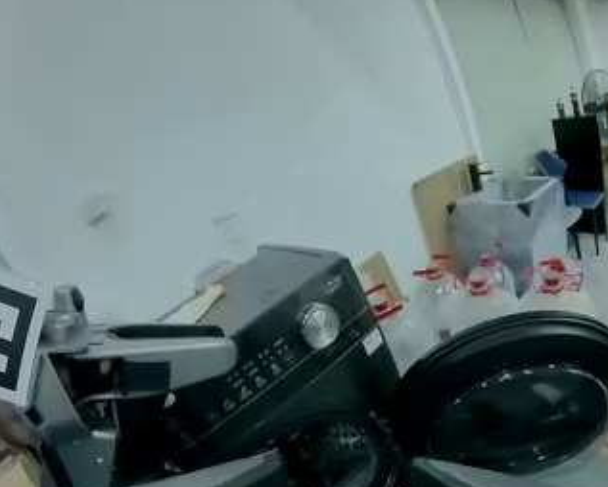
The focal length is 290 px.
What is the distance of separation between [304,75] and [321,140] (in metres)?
0.307

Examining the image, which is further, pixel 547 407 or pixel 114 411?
pixel 547 407

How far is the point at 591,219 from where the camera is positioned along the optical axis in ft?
5.701

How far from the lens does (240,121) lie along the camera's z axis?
1.192m

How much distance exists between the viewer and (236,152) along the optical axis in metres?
1.192

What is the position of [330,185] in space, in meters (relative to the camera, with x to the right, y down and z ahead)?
(0.120, -0.271, 1.359)

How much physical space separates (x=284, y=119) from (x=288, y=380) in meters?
1.135

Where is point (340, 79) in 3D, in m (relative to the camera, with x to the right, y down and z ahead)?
(0.152, -0.789, 1.355)

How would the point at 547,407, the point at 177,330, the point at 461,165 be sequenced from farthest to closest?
the point at 461,165
the point at 547,407
the point at 177,330

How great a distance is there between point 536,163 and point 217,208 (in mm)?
2546

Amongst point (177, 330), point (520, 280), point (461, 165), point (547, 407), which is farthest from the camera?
point (461, 165)

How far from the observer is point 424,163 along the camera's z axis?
62.24 inches

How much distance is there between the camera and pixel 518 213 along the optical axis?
48.26 inches

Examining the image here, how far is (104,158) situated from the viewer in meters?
1.000

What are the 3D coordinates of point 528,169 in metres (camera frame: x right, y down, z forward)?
(2.075, -0.826, 2.329)

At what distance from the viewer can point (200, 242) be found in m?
1.150

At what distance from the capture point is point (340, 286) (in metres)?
0.443

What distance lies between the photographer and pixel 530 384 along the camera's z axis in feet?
1.013

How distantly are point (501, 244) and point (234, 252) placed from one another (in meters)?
1.343

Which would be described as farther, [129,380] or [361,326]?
[361,326]

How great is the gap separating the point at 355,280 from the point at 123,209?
96.8cm

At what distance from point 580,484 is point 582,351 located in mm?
651
